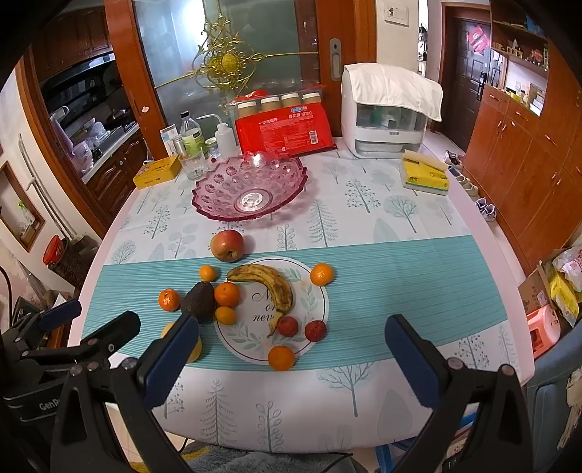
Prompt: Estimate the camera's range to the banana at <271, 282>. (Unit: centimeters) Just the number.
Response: 37.4

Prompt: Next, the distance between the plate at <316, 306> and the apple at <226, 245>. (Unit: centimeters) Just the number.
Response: 19.5

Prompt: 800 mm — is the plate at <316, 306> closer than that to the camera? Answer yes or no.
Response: Yes.

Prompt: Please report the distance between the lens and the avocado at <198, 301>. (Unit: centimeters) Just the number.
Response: 34.2

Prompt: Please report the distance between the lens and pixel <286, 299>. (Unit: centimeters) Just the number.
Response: 35.8

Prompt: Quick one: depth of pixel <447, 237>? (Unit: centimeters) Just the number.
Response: 42.9

